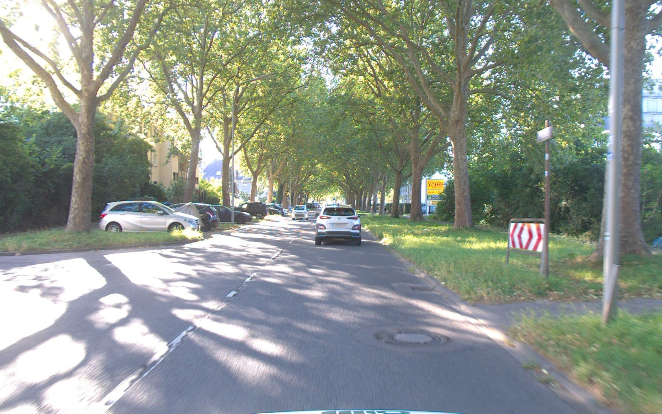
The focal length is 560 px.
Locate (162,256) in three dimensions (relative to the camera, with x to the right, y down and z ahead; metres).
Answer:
(-5.11, 1.47, 16.36)

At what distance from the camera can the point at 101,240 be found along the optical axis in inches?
723

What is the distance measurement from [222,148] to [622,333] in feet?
169

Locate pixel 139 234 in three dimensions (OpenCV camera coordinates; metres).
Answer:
(-8.01, 1.19, 22.64)

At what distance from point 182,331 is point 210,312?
1.28 meters

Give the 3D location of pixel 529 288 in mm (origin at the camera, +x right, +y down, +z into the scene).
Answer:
(3332, 1401, 9622)

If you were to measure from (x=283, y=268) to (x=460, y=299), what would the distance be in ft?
18.0

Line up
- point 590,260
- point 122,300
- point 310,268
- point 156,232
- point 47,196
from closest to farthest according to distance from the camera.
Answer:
point 122,300, point 590,260, point 310,268, point 156,232, point 47,196

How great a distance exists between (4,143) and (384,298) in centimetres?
1849

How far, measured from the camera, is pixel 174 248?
19307 mm

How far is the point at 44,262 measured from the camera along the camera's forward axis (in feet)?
47.6

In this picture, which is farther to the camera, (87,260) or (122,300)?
(87,260)

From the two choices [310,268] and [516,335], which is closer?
[516,335]

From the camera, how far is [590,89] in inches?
540

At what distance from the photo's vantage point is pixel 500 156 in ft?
129

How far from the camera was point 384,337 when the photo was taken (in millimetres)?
6732

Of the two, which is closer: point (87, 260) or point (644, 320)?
point (644, 320)

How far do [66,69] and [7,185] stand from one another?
6.19 m

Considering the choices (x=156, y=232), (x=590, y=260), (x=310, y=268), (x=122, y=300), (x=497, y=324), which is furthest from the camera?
(x=156, y=232)

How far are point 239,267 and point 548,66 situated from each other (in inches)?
353

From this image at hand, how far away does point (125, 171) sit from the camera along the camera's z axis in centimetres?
3136

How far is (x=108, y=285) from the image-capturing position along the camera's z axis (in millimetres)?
10552

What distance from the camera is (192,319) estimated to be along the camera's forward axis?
7.52 m
